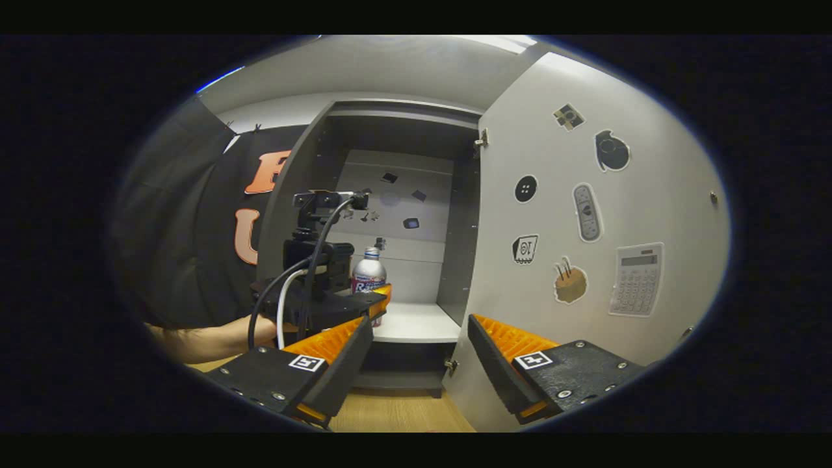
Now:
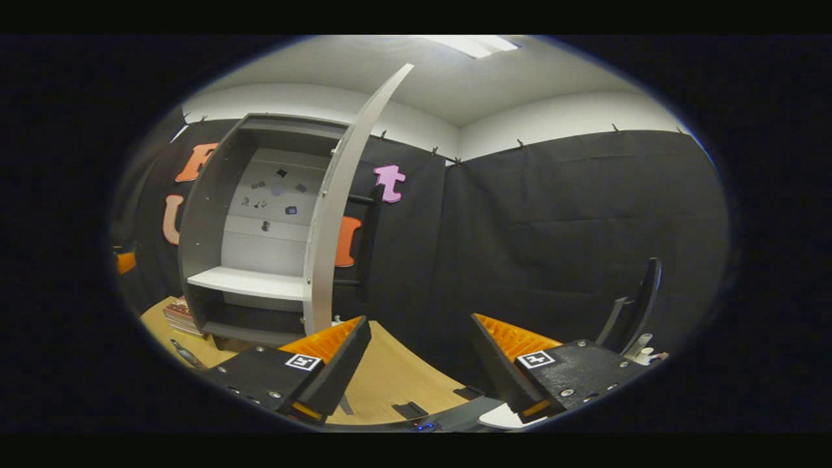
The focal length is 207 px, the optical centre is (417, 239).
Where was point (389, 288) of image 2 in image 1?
hidden
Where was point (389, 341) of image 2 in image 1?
hidden
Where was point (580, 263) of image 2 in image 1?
out of view
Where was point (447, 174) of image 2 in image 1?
hidden
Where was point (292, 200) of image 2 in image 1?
[411, 211]
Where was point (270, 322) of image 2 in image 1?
[384, 357]
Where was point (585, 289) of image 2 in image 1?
out of view
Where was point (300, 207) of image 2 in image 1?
[423, 218]
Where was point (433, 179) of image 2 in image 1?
hidden
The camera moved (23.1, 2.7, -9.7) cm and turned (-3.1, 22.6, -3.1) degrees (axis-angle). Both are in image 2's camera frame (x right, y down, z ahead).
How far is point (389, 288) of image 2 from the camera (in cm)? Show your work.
In image 1: hidden, so can't triangulate
Depth by eye ≈ 113.2 cm
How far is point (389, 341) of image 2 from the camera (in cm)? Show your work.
In image 1: hidden, so can't triangulate
Depth by eye ≈ 74.4 cm
